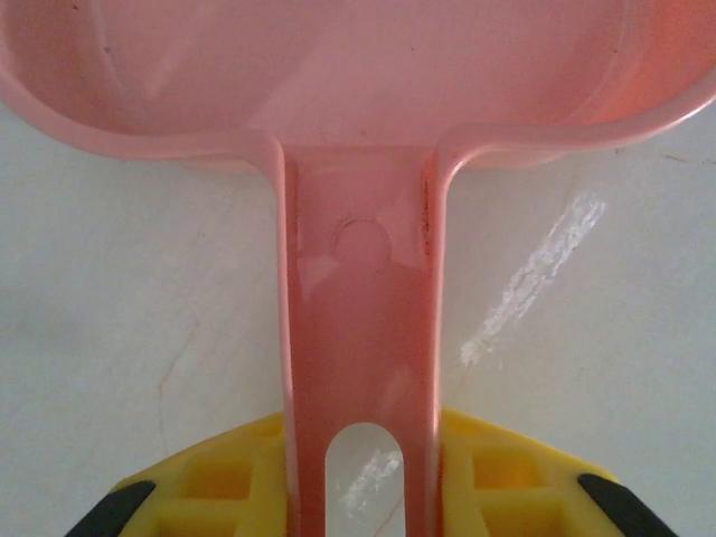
<question>How much farther from the viewer is the dustpan @ <336, 90> than the spot at pixel <368, 303>?</question>
<answer>around 1.1 in</answer>
<question>How far is the spot at pixel <387, 210> from where the picture was taken?</question>
<answer>around 2.8 in</answer>
<question>The spot at pixel <154, 377> vs the spot at pixel <404, 371>: how much deeper into the scene is the first?</question>
<answer>around 1.4 in</answer>
<question>Range to the spot at pixel <243, 209>?</question>
<answer>around 4.1 in</answer>
<question>What's the camera depth reading for the spot at pixel <434, 271>?</question>
<answer>around 2.7 in</answer>
<question>How far does the spot at pixel <499, 223> lie from the point of view of this shot?</question>
<answer>around 4.2 in</answer>
